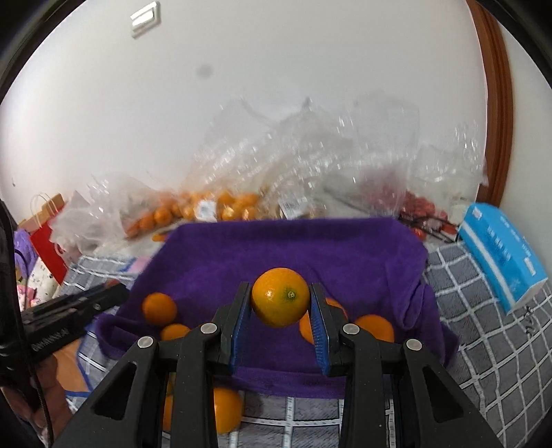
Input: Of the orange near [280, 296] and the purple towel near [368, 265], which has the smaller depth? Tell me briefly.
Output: The nearer one is the orange.
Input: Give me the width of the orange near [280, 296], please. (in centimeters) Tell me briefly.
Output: My estimate is 3.0 cm.
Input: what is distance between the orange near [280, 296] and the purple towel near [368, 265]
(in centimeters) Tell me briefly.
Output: Roughly 18.2 cm in a straight line.
